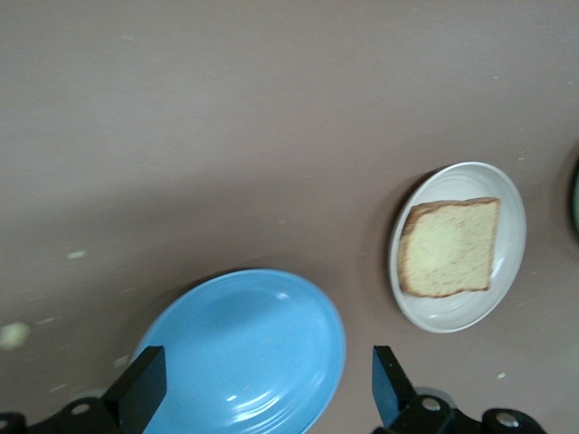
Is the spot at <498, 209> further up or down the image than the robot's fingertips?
up
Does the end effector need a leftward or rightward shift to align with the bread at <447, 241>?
right
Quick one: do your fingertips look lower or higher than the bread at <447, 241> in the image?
lower
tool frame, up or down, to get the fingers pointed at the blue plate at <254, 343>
down
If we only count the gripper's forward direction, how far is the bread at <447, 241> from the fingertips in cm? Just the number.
23
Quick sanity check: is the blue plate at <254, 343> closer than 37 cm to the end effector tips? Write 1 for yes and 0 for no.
1
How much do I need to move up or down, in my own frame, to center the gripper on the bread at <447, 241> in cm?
up 2
